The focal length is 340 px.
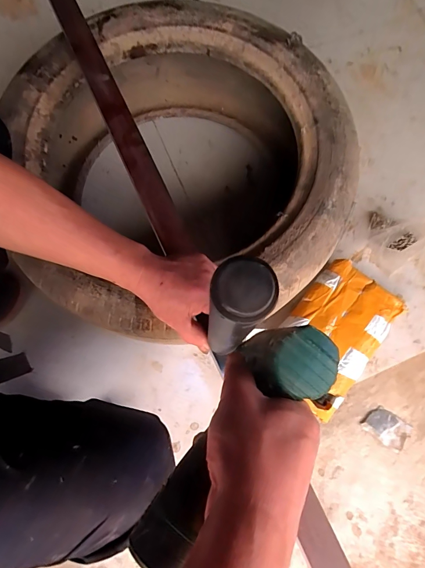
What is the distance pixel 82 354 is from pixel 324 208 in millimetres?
528

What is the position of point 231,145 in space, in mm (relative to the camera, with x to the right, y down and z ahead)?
(43, -324, 805)

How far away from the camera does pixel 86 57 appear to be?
523 mm

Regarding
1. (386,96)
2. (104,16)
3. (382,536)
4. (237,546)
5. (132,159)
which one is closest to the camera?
(237,546)

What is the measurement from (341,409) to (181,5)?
0.865m

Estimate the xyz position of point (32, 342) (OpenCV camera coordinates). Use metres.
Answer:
(-0.360, 0.117, 0.670)

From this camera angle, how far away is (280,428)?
20.8 centimetres

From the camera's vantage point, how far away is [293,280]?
50.2 cm

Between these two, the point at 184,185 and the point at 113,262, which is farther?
the point at 184,185

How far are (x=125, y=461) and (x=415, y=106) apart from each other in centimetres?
97.0

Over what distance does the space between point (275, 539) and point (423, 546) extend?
823mm

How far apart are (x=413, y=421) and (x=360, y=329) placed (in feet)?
0.966

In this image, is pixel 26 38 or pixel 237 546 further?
pixel 26 38

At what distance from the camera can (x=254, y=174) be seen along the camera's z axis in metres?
0.785

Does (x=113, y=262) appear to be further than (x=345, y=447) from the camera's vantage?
No

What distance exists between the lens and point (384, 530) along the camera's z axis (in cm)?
71.8

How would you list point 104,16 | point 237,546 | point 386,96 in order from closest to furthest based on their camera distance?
point 237,546 → point 104,16 → point 386,96

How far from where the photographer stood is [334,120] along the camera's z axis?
55.1 cm

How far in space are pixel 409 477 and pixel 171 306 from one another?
715mm

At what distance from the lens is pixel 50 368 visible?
2.159 ft

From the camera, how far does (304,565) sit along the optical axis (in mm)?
696

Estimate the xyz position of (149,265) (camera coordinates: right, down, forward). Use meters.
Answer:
(-0.071, -0.021, 0.384)

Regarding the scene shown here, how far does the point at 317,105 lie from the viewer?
1.877 ft
